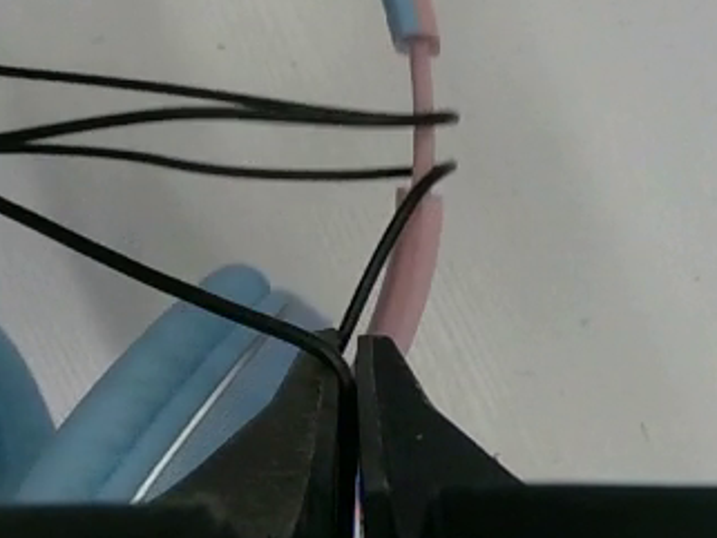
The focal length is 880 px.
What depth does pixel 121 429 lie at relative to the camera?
0.502ft

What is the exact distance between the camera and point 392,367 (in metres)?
0.127

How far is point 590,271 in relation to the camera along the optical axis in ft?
1.436

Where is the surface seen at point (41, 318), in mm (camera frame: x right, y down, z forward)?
(-145, 22, 402)

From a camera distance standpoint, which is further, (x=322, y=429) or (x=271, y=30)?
(x=271, y=30)

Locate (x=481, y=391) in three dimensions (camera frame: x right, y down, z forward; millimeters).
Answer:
(59, 59, 429)

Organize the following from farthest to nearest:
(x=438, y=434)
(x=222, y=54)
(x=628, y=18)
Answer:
(x=628, y=18) → (x=222, y=54) → (x=438, y=434)

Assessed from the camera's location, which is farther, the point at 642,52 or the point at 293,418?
the point at 642,52

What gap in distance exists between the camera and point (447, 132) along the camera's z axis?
0.429 m

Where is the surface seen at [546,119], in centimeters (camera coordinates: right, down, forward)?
(9.4, -7.5, 43.6)

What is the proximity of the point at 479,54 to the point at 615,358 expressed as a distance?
0.541 ft

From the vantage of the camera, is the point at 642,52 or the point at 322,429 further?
the point at 642,52

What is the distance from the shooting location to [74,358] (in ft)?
1.323

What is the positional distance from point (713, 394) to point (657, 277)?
0.065 metres

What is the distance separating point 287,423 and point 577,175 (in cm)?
35.9

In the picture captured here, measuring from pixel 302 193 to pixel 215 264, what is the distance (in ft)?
0.174

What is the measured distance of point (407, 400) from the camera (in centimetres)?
11.2

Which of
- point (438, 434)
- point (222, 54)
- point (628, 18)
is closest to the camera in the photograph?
point (438, 434)

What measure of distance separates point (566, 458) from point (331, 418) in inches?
13.71

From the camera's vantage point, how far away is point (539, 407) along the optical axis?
433 millimetres

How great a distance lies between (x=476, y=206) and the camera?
0.430 metres

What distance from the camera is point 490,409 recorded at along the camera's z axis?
42.9 cm

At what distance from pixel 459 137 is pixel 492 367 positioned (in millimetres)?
113
